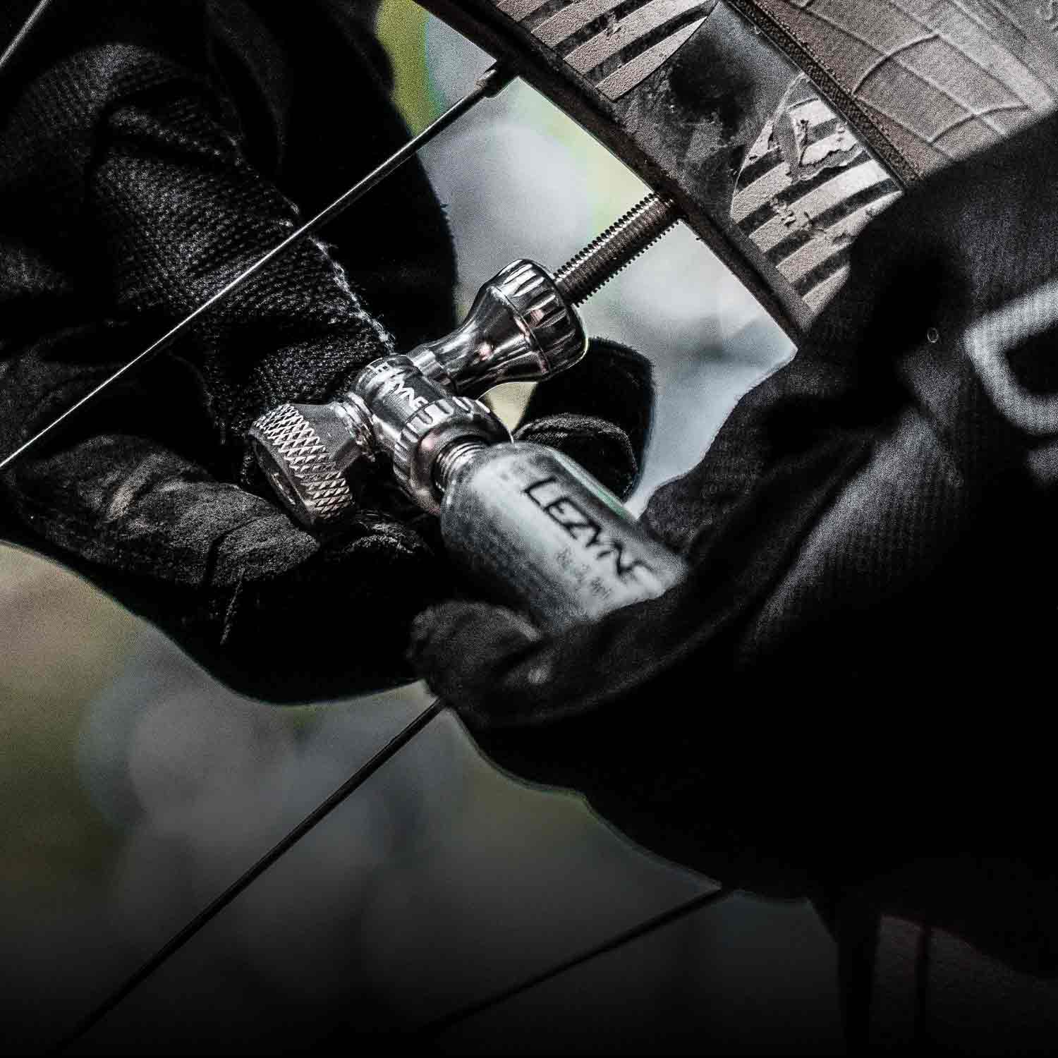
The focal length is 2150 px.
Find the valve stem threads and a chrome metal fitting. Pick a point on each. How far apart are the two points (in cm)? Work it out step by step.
Valve stem threads: at (615, 249), depth ≈ 35.0 cm
Chrome metal fitting: at (508, 334), depth ≈ 32.7 cm
Offset in the image plane ≈ 2.4 cm
Depth offset = 35.0 − 32.7 = 2.3 cm
Straight-line distance = √(offset in the image plane² + depth offset²) = √(2.4² + 2.3²) = 3.3 cm
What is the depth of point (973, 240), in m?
0.244
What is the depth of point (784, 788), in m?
0.252
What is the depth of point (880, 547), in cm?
24.4
